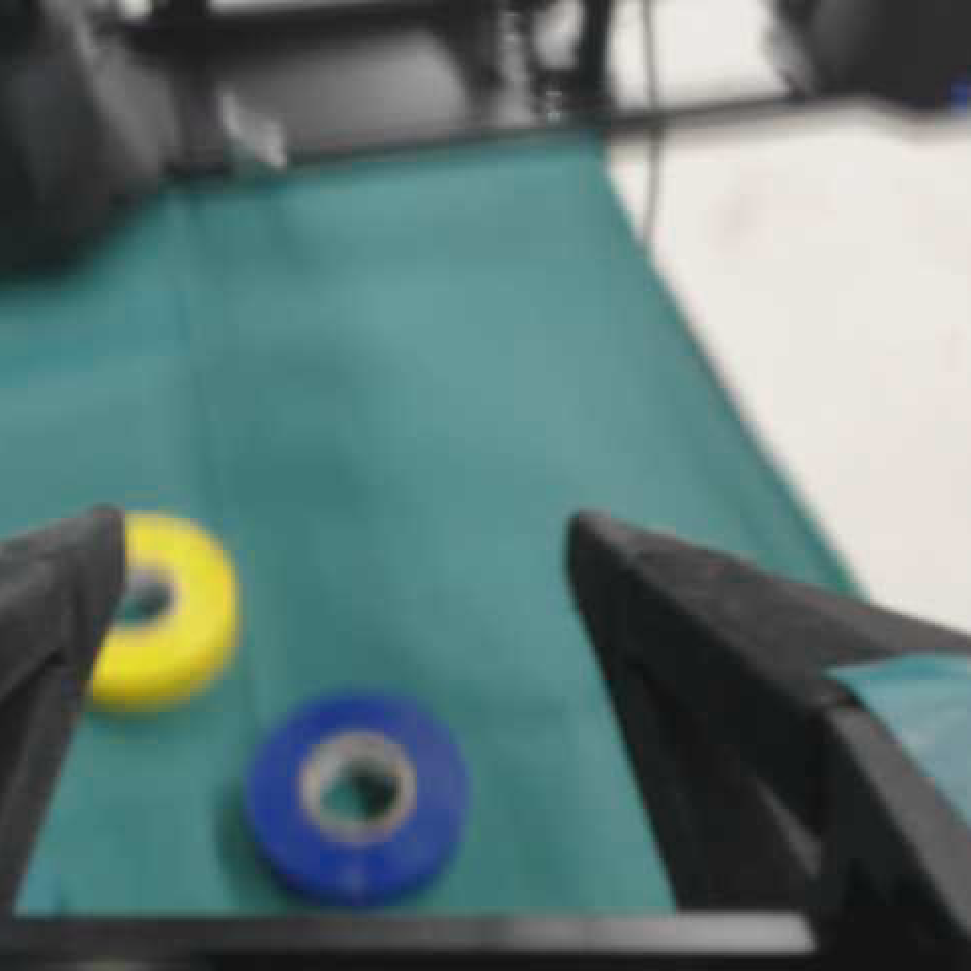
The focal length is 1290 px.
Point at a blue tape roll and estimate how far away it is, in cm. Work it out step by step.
Pixel: (340, 860)
Opposite edges: (247, 800), (466, 800)
Size in the image = 466 - 247 = 219 px
Real size ≈ 7.4 cm
Depth = focal length × real size / size in the image = 1290 × 7.4 / 219 = 43.6 cm
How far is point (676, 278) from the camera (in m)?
0.646
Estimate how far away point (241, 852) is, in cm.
44.3
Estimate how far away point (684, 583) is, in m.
0.125
